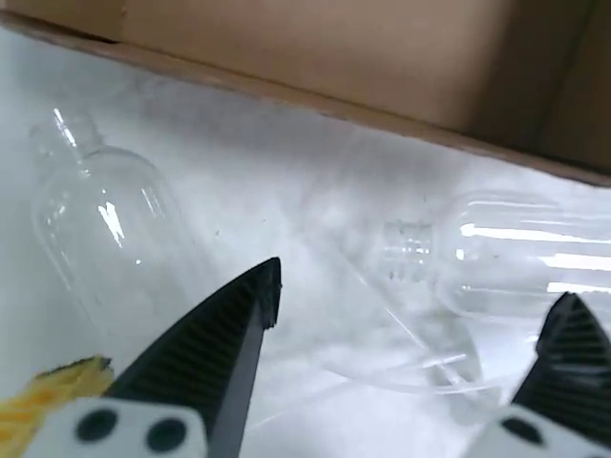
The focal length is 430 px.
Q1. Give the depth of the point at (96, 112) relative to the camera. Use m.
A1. 0.156 metres.

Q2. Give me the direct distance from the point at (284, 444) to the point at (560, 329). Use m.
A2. 0.128 metres.

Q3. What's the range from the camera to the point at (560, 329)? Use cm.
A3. 10.1 centimetres.

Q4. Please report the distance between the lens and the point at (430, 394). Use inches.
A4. 6.8 inches.

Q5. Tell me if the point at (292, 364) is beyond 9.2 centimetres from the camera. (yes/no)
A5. Yes.

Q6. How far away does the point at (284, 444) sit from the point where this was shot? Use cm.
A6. 18.3 centimetres.

